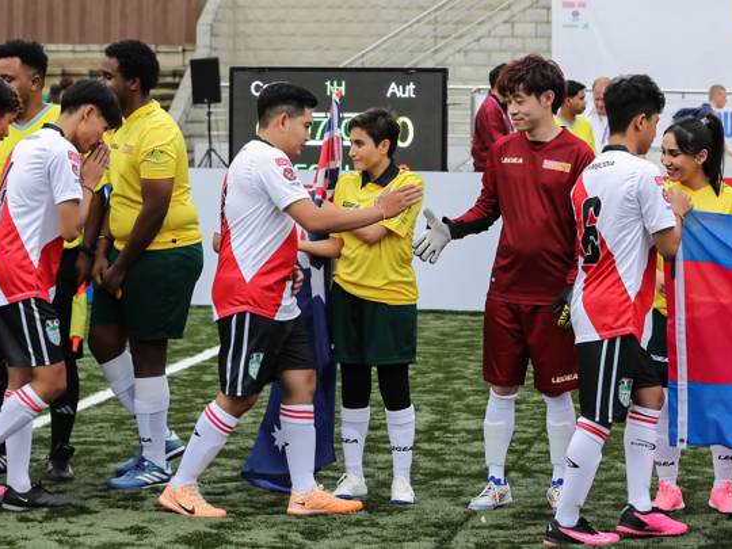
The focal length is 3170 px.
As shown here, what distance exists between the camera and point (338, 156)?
579 inches

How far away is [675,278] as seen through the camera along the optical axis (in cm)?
1283

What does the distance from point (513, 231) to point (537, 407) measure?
521cm

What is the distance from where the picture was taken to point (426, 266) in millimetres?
26089

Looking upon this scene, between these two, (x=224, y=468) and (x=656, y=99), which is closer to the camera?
(x=656, y=99)

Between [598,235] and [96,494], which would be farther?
[96,494]

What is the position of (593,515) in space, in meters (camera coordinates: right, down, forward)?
(0.95, 1.01, 13.32)

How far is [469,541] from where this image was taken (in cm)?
1241

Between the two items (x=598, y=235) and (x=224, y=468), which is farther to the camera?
(x=224, y=468)

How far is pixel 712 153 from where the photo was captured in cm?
1354

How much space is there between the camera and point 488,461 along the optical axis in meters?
13.8

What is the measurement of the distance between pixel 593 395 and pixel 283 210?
5.46 feet

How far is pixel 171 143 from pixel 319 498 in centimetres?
190

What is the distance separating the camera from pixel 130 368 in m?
15.5

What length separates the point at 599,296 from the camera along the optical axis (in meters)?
12.1

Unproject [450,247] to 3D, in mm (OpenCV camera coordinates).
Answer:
(695, -222, 26008)

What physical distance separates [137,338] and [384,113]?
1596 mm

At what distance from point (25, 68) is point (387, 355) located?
2266mm

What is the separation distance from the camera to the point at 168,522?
42.5 ft

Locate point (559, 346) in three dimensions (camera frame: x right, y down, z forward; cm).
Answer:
(81, 30, 1332)

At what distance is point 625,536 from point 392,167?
7.96 ft
